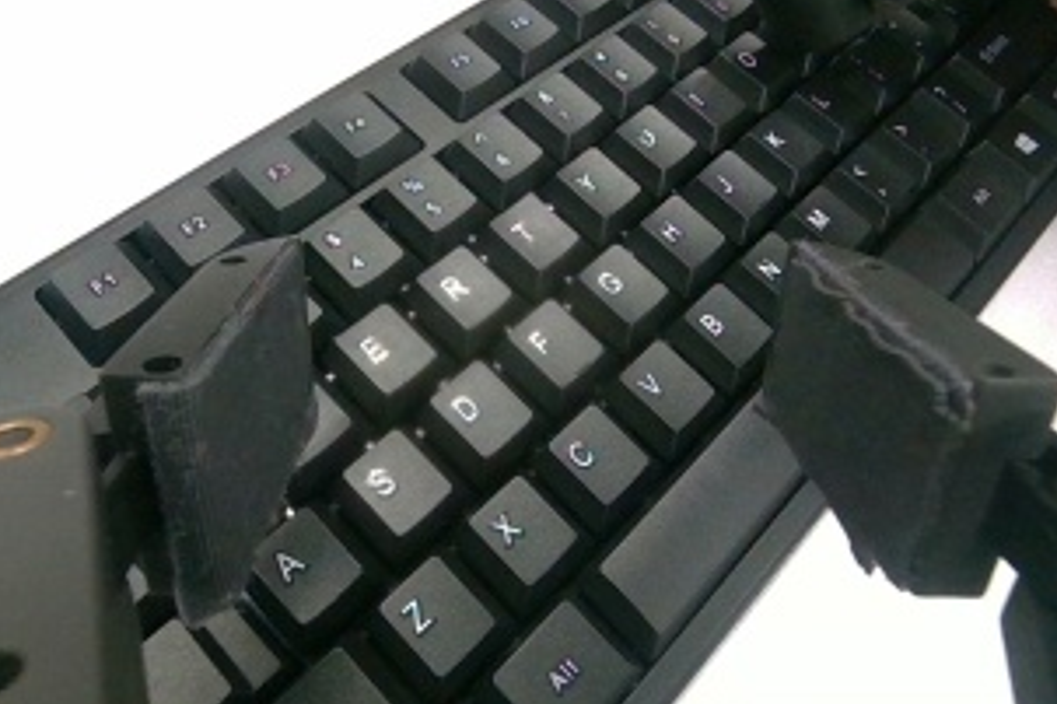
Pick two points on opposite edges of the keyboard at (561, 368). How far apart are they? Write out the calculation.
True span ~ 13.0 cm
Opposite edges: (380, 63), (720, 636)
Span in the image = sqrt((720 - 380)**2 + (636 - 63)**2) = 666 px
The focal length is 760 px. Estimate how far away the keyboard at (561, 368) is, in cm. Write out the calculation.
Depth = focal length * true span / span in the image = 760 * 13.0 / 666 = 14.8 cm
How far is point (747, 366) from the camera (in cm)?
14.1
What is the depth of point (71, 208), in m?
0.158
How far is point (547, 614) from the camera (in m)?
0.119
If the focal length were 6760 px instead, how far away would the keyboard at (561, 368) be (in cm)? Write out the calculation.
Depth = focal length * true span / span in the image = 6760 * 13.0 / 666 = 132.0 cm
